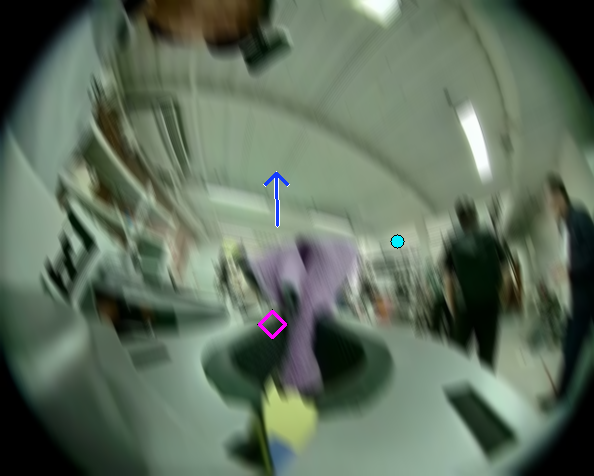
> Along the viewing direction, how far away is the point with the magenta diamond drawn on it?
~0.08m
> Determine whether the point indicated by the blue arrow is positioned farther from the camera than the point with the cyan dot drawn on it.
no
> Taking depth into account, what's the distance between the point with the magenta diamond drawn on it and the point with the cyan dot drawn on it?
~5.14m
